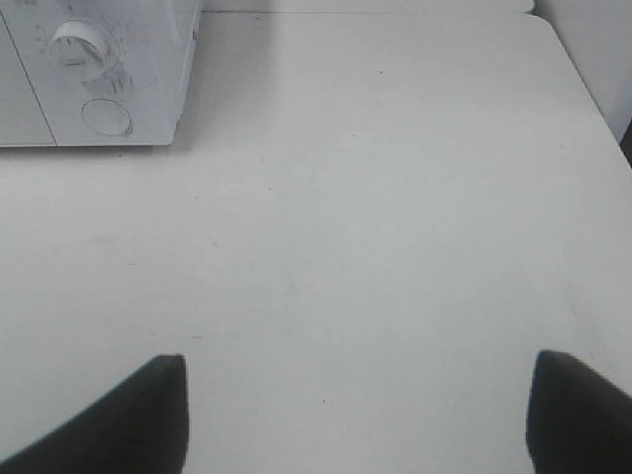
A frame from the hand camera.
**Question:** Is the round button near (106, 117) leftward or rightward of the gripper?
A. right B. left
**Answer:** B. left

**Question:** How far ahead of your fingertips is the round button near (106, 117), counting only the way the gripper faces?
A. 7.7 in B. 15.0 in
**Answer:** B. 15.0 in

